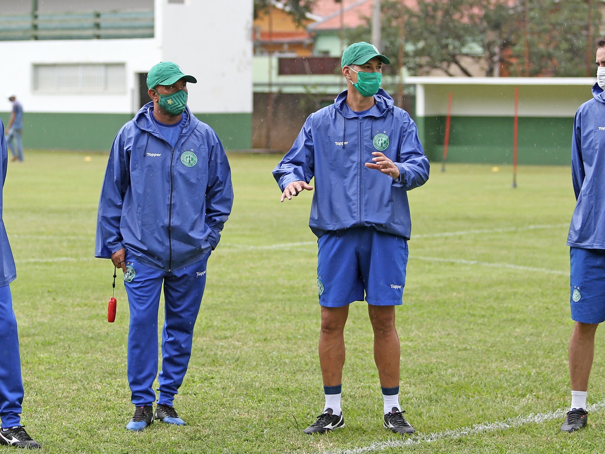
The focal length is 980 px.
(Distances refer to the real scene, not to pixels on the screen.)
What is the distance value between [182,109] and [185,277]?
38.3 inches

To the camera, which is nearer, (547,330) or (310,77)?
(547,330)

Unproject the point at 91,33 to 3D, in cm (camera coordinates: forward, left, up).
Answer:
(3908, 846, 776)

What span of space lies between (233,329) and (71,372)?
5.97 feet

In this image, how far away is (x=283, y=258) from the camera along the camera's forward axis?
12.3m

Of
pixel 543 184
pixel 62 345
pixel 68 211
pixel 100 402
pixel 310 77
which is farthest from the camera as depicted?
pixel 310 77

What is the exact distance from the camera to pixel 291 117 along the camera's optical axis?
3903cm

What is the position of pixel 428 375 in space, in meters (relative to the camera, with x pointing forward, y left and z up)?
(6.95, -0.89, -1.05)

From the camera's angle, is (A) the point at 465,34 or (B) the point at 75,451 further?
(A) the point at 465,34

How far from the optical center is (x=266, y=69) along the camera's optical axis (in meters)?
45.1

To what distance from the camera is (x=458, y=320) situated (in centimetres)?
879

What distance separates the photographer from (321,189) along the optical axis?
566 cm

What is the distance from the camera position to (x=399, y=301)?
556 centimetres

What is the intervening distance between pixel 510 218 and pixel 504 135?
18.3 metres

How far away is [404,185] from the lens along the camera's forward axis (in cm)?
546

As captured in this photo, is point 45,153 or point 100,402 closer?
point 100,402

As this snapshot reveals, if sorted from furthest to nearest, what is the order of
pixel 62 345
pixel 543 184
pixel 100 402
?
pixel 543 184 → pixel 62 345 → pixel 100 402

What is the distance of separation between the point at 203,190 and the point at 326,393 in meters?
1.38

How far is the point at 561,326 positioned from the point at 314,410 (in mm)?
3360

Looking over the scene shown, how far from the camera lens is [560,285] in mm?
10635

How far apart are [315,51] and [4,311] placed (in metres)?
62.8

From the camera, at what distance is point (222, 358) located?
7.34 m

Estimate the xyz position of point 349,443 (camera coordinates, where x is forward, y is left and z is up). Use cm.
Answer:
(538, -26, -119)
